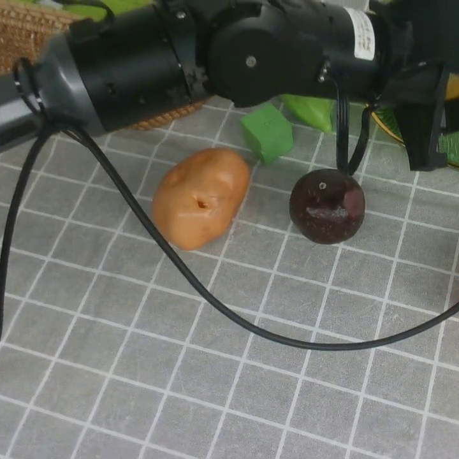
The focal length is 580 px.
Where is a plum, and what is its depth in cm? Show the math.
Pixel: (326, 206)
Edge pixels: (289, 206), (364, 206)
Apparent span = 364 - 289 = 75 px
Actual span ≈ 6.1 cm
Distance from the camera = focal length × actual span / apparent span = 580 × 6.1 / 75 = 47.2 cm
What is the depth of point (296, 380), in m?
0.447
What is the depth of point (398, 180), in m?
0.526
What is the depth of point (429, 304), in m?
0.471
